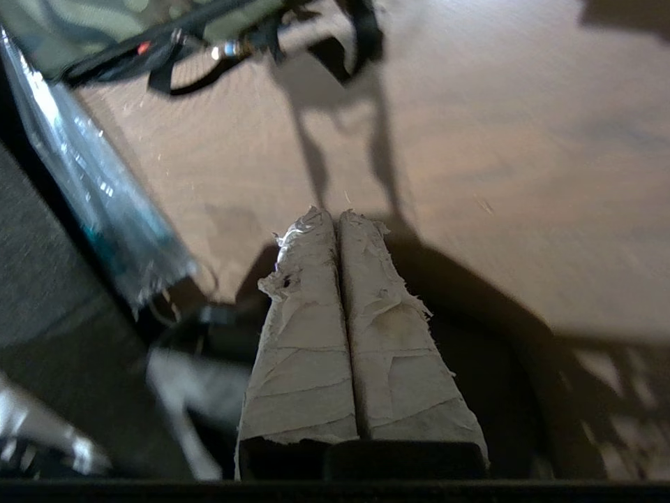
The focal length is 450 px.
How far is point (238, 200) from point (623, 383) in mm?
577

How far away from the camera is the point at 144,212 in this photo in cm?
75.2

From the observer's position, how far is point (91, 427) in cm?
76.2

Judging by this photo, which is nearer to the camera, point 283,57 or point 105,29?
point 105,29

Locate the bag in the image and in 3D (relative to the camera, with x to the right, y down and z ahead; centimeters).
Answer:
(126, 21), at (-17.2, -18.9, 35.7)

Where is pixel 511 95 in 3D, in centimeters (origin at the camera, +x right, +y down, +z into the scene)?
(16.7, -15.0, 44.9)

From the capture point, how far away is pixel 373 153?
1.782 ft

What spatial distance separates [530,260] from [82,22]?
52.0 cm

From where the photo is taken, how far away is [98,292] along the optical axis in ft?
2.567

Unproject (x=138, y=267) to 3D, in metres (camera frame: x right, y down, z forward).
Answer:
(-0.359, 0.030, 0.796)

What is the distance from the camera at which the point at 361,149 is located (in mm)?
547

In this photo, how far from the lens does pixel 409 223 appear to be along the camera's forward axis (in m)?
0.585

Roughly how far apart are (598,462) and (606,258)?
1.320ft

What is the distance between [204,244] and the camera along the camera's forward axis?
2.574 ft

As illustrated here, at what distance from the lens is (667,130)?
41.8 cm

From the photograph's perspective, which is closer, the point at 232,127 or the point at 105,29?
the point at 105,29

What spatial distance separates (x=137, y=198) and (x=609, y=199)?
0.665 metres

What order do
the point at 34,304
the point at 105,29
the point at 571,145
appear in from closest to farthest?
1. the point at 105,29
2. the point at 571,145
3. the point at 34,304
